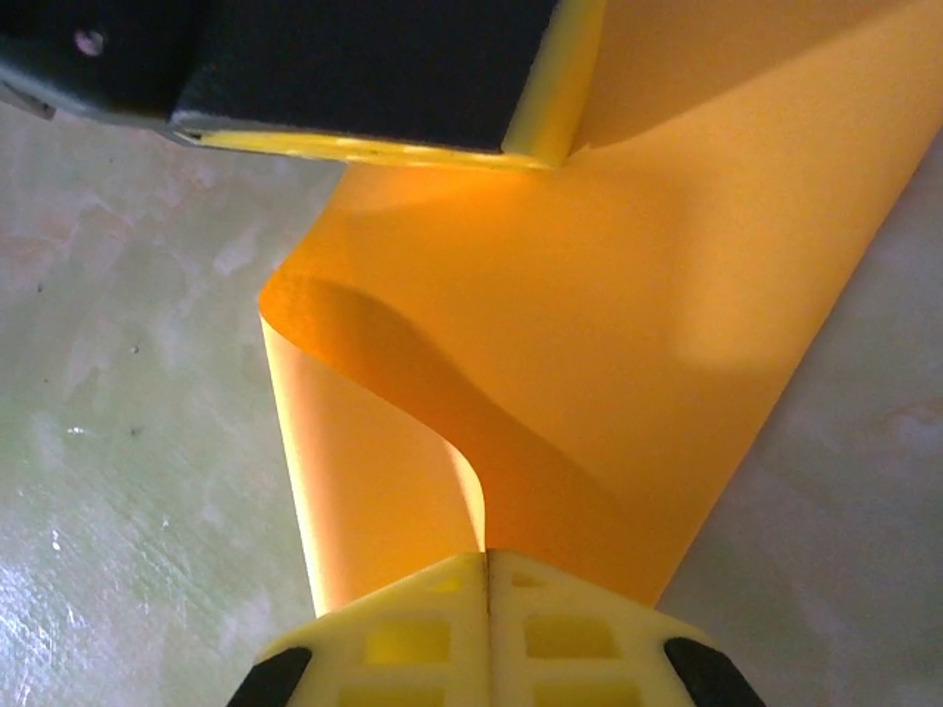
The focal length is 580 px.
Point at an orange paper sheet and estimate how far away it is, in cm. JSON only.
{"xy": [594, 327], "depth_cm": 10.3}
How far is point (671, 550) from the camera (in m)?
0.10
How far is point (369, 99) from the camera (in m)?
0.06
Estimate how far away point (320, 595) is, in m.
0.12
